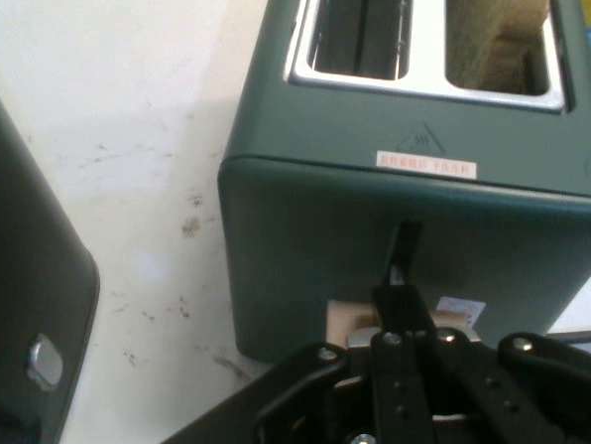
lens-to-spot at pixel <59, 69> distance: 45.2 cm
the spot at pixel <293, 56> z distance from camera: 21.4 cm
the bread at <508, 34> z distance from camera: 21.7 cm
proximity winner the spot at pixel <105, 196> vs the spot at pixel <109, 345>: the spot at pixel <109, 345>
